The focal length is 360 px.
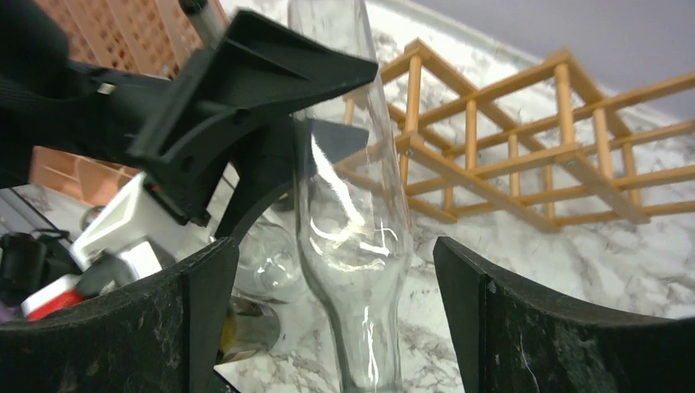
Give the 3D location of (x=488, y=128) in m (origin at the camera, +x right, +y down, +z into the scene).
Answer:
(0.237, -0.121, 0.606)

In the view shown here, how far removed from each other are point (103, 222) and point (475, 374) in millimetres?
171

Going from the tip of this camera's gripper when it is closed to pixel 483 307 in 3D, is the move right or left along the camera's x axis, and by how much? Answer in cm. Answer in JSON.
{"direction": "right", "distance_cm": 4.1}

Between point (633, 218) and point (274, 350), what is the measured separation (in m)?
0.505

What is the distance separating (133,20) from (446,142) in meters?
0.475

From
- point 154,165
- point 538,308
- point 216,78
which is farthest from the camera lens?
point 216,78

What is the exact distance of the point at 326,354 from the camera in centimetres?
50.1

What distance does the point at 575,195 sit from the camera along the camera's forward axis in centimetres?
41.5

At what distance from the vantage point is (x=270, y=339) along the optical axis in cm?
47.5

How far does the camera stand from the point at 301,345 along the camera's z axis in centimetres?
50.7

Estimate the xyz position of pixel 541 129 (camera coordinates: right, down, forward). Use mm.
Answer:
(258, -93, 475)

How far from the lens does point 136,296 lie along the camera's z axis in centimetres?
8.5

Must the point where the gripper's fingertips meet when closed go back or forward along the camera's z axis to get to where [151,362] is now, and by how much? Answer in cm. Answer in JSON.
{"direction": "back", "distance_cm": 6.5}

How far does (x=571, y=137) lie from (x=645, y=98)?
14.8 centimetres

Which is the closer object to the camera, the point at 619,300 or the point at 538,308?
the point at 538,308

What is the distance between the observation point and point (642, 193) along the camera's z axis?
0.546 m

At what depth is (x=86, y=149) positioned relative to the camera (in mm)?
206

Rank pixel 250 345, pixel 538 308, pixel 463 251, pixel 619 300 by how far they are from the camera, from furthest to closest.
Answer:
1. pixel 619 300
2. pixel 250 345
3. pixel 463 251
4. pixel 538 308

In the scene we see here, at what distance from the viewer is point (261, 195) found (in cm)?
22.8

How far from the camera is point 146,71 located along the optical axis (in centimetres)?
51.2

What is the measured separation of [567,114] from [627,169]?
0.212 metres

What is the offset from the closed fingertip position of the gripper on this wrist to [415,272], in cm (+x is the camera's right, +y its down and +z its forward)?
(10.3, 9.1, 38.1)

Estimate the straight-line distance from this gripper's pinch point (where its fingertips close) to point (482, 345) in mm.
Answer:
70

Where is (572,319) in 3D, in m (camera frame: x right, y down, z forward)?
(0.039, 0.021, 0.062)

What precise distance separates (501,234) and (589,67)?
0.343m

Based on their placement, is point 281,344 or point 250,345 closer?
point 250,345

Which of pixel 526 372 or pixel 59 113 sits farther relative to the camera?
pixel 59 113
